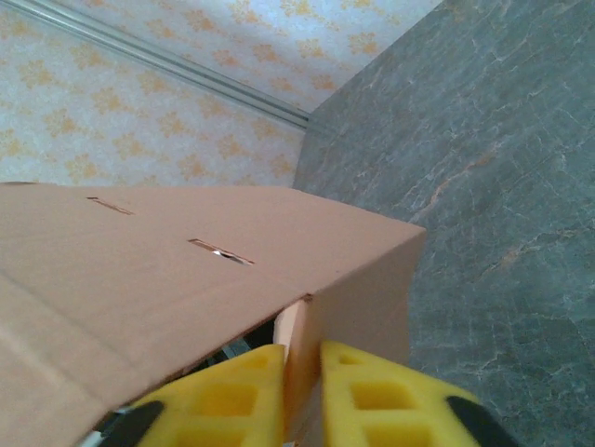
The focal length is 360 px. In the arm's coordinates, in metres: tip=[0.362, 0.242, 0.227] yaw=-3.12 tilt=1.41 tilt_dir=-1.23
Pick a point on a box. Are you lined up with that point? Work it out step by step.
Box: at (118, 295)
Going straight down, the gripper lands at: (302, 357)
Offset right in the image ≈ 0.012 m (as if seen from straight overhead; perspective puts the point's pixel left of the landing spot)
Offset up in the image ≈ -0.001 m
Image right, in the arm's axes = (cos(yaw), sin(yaw)) = (cos(-3.12), sin(-3.12)) = (-1.000, -0.022)
Image up, in the arm's axes = (-sin(yaw), cos(yaw)) = (0.022, -1.000)
Move = offset right · image right + offset up · image up = 0.012 · (-1.000, -0.022) + (-0.001) · (0.022, -1.000) = (-0.012, 0.001) m
Target = tip + move = (0.362, 0.242) + (-0.012, 0.001) = (0.350, 0.243) m
Distance to move = √((-0.012)² + 0.001²) = 0.012 m
Lined up (within 0.02 m)? 0.012 < 0.02, so yes
